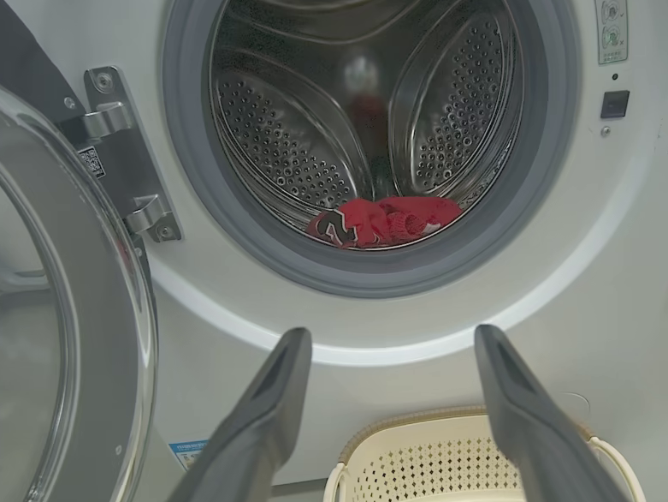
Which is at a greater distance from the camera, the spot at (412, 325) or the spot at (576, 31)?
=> spot at (412, 325)
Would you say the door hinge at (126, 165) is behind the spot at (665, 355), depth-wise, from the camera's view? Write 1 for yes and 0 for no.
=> 0
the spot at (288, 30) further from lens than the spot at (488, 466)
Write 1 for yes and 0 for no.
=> 1
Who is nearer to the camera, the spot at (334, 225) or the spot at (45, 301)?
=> spot at (45, 301)
